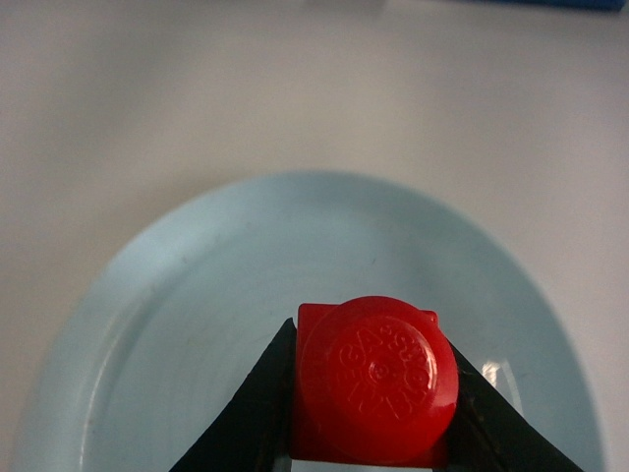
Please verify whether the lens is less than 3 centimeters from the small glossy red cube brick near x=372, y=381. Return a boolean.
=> false
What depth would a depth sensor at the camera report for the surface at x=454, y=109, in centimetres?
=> ~23 centimeters
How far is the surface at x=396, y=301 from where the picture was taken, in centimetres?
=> ~8 centimeters
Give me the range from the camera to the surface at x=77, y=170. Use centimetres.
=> ~22 centimeters
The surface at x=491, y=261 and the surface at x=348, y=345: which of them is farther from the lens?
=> the surface at x=491, y=261
